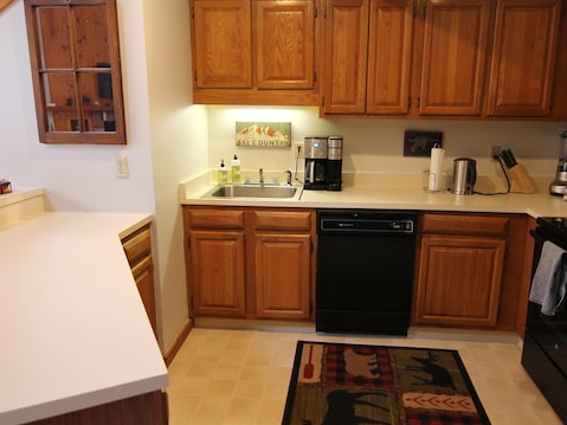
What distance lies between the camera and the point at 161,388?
3.34 ft

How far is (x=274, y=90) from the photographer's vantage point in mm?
2950

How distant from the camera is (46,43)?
231 cm

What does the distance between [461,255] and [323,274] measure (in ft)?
2.87

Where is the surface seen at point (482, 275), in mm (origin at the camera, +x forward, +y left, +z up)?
(2728, -1261, -397)

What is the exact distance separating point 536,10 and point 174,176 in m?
2.51

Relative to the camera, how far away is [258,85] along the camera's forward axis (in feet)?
9.67

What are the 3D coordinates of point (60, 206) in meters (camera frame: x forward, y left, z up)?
(2.53, 1.27, 0.03)

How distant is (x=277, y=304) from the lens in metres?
2.94

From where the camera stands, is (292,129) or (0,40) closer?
(0,40)

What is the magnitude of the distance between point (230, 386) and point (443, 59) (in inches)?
94.3

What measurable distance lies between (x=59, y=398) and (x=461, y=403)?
6.59 feet

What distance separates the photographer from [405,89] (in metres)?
2.86

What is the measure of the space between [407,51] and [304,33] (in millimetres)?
683

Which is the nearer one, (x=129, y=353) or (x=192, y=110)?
(x=129, y=353)

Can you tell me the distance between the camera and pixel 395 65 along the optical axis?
9.31 feet

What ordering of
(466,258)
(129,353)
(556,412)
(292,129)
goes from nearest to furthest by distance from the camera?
(129,353), (556,412), (466,258), (292,129)

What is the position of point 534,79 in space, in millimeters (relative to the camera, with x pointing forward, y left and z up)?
(2762, -1628, 860)

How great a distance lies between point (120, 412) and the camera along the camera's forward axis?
1059mm

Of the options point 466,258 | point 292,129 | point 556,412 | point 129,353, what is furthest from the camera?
point 292,129

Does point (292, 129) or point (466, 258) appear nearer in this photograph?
point (466, 258)

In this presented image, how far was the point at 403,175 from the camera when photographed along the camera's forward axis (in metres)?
3.26

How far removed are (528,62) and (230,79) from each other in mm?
1952
